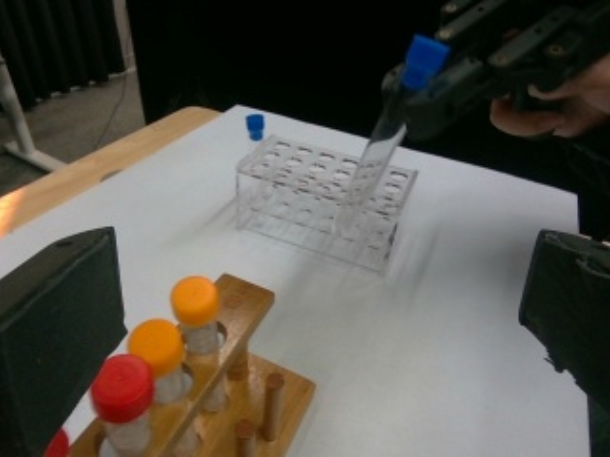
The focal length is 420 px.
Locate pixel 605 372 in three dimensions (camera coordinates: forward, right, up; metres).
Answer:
(0.073, 0.051, -0.024)

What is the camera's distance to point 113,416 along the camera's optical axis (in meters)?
0.133

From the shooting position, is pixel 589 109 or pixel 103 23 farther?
pixel 103 23

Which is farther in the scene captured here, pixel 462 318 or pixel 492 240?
pixel 492 240

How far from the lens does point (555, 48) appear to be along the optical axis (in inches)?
7.57

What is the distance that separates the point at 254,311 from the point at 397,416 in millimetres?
129

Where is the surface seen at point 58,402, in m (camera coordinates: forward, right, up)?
(0.067, -0.042, -0.030)

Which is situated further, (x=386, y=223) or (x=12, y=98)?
(x=12, y=98)

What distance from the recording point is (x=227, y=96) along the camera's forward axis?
1.372m

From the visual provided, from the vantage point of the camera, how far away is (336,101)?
1123mm

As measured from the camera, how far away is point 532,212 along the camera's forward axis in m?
0.487

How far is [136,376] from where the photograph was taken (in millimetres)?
139

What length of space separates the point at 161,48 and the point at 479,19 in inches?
55.81

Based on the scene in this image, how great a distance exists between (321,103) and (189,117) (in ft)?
1.832

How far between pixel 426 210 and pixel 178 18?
3.874 feet

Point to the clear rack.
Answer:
(317,198)

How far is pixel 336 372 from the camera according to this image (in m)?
0.299

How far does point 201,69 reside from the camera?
137.3cm

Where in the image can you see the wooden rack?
[235,379]
